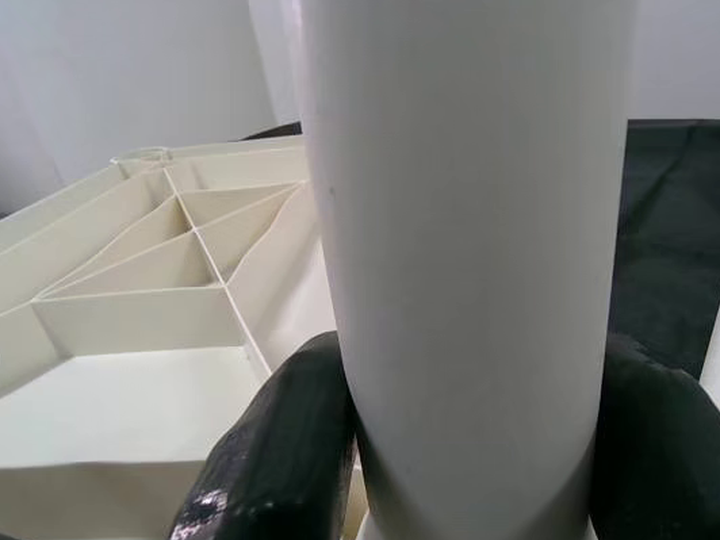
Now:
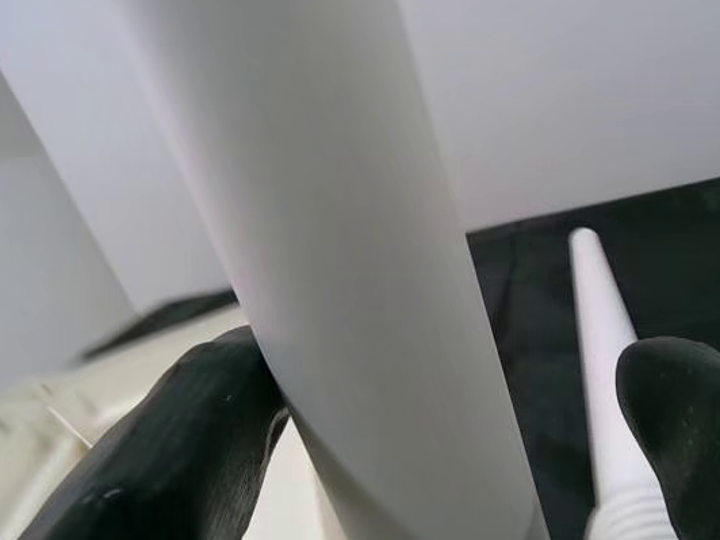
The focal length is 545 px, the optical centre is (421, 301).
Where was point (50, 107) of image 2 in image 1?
out of view
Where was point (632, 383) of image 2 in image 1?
on the gripper
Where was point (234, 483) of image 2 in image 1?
on the gripper
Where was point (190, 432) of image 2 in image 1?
on the gripper
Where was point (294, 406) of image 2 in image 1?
on the gripper
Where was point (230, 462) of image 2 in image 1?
on the gripper
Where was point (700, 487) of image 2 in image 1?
on the gripper
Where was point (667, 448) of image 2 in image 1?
on the gripper
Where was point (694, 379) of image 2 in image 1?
on the gripper
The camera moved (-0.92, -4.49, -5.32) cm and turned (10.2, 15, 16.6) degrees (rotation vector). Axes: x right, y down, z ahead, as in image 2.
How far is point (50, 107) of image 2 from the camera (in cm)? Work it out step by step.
Same point in image 1: out of view, so can't triangulate
Depth ≈ 81.8 cm
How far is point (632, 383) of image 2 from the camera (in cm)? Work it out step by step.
Same point in image 1: it moves with the camera, so can't triangulate
Depth ≈ 9.2 cm
